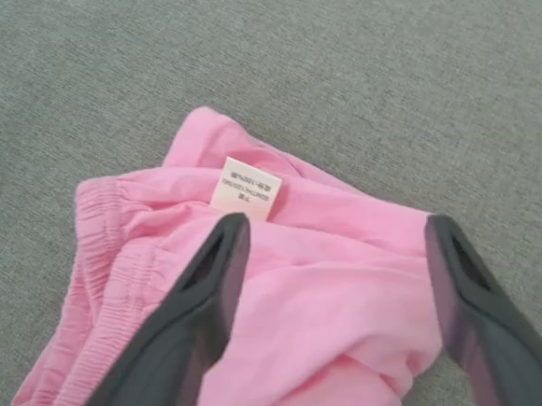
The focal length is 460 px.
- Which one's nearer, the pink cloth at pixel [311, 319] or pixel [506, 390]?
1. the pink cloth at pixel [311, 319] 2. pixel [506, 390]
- 2
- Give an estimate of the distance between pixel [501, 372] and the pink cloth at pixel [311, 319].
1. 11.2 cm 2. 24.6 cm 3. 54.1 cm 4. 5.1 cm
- 1
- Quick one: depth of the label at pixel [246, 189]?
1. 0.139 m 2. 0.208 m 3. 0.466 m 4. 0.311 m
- 2
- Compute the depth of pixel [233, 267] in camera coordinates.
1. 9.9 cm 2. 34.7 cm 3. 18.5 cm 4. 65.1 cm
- 1
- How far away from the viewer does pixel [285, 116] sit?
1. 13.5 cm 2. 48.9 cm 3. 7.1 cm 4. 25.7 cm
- 4
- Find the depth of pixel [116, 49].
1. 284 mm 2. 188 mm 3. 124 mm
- 1
